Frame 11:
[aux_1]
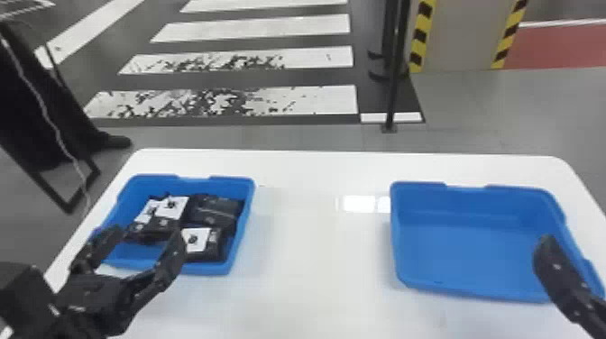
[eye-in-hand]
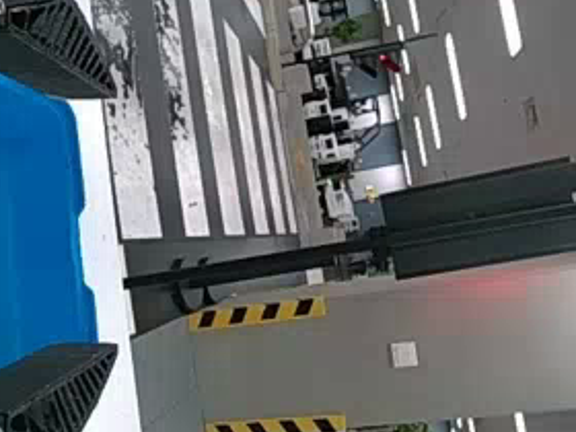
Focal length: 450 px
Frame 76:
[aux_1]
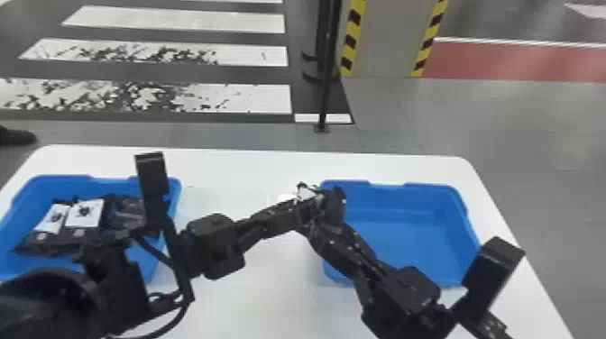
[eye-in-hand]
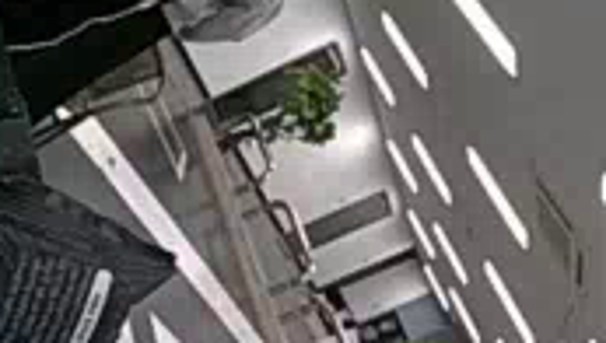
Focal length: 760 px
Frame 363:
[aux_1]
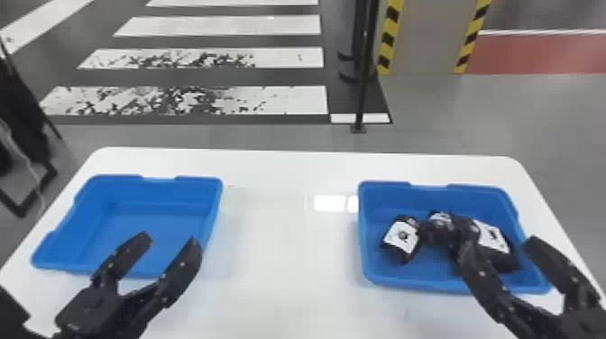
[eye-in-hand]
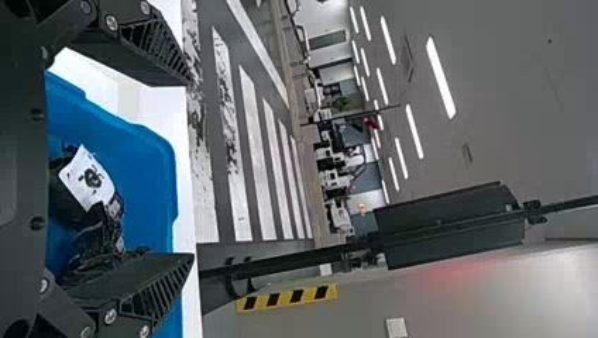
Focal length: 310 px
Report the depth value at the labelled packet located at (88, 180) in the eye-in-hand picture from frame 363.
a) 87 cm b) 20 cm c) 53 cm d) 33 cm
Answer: d
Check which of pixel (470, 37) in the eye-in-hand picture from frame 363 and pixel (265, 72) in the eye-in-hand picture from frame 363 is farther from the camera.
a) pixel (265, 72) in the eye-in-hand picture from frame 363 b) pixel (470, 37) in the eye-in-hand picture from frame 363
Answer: a
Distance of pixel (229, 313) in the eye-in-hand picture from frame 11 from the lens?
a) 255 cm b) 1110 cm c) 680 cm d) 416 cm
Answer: a
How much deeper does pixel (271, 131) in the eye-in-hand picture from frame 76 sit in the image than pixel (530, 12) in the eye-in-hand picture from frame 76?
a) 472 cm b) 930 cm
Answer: a
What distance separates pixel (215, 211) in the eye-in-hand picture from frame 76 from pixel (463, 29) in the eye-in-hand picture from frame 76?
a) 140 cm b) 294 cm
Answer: b
